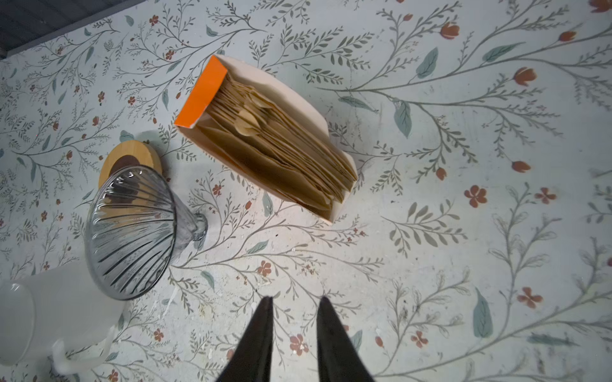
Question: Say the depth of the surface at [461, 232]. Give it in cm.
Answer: 18.4cm

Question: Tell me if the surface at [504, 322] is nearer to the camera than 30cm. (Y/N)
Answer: Y

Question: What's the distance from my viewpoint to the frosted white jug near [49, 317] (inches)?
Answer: 8.8in

